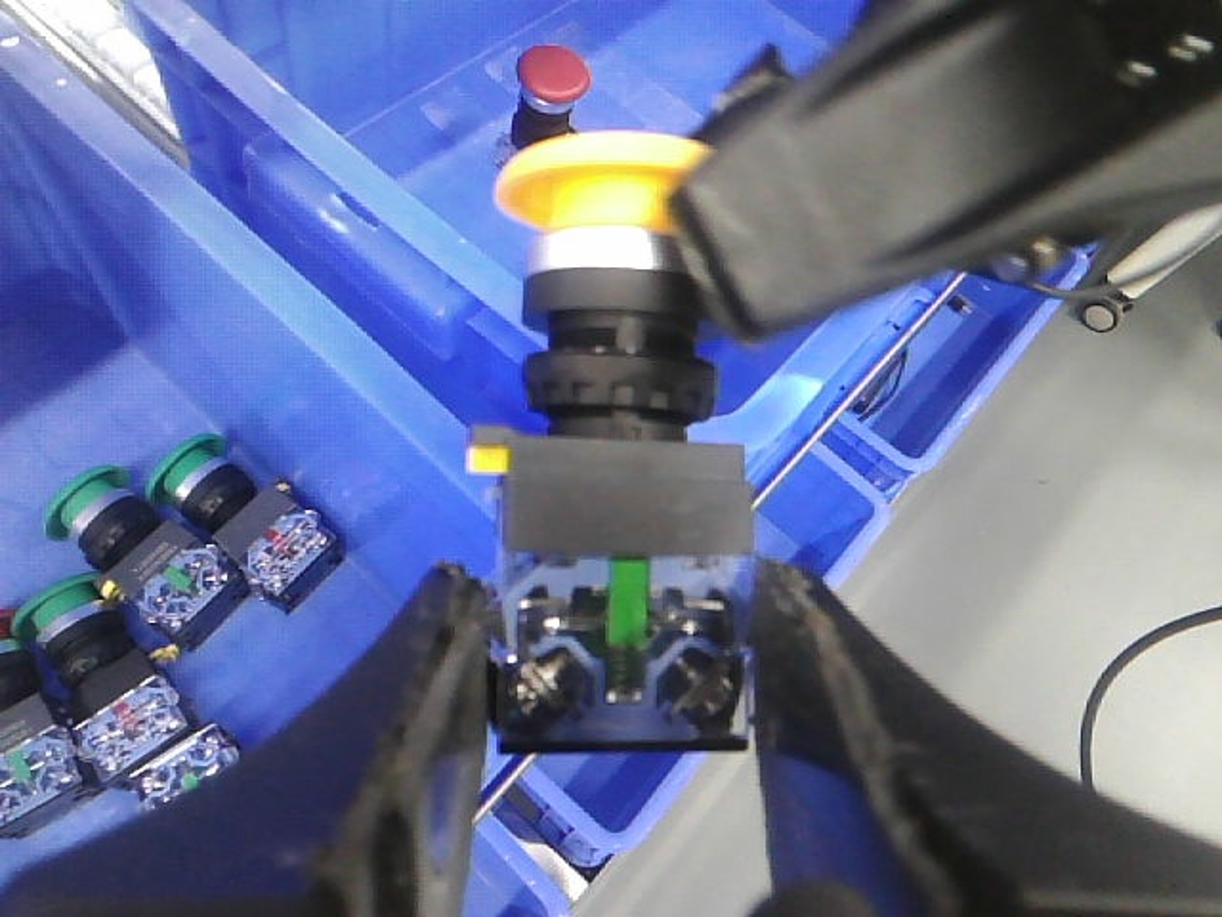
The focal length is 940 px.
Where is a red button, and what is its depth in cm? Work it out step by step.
Position in the image: (554, 71)
Endpoints: (518, 74), (589, 74)
Size in pixels = 589 - 518 = 71 px
Actual size ~ 3.7 cm
Distance = focal length * actual size / size in pixels = 940 * 3.7 / 71 = 49.0 cm
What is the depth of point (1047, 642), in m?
1.425
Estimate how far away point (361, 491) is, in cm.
34.0
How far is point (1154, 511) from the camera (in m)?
1.571
